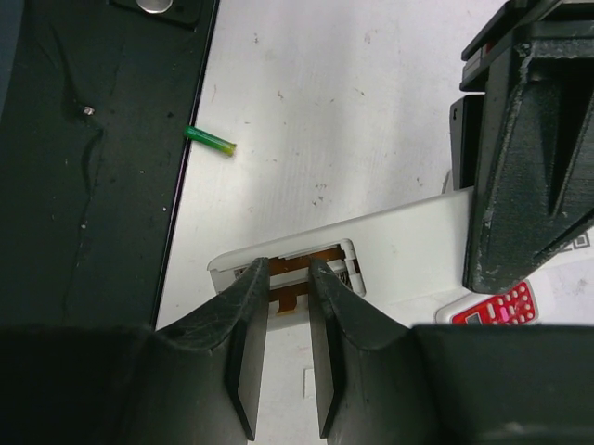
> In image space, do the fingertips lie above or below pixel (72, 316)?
Above.
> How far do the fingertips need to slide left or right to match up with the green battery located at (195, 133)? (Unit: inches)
3.1 inches left.
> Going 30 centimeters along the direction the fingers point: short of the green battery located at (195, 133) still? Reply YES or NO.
NO.
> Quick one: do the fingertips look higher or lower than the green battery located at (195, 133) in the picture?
Lower.
